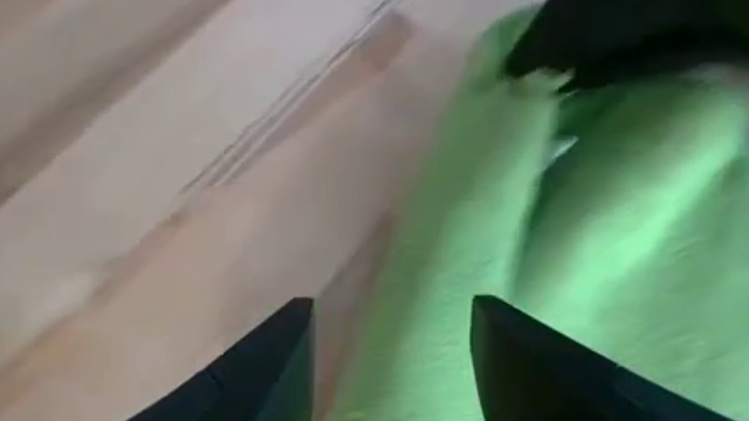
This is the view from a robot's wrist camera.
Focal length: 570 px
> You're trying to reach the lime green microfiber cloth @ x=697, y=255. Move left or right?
right
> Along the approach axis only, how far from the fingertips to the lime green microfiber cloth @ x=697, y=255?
approximately 6 centimetres
